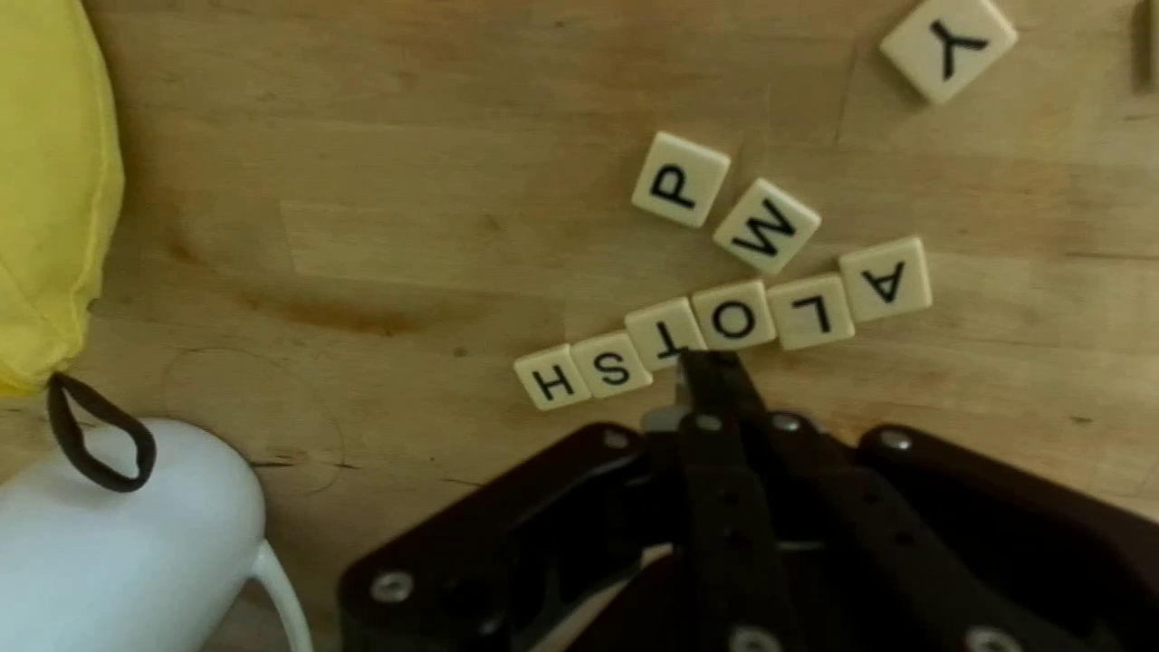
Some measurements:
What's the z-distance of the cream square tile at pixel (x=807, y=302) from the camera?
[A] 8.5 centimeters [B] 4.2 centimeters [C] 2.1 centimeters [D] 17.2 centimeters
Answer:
D
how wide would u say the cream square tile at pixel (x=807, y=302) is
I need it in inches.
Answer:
0.7 inches
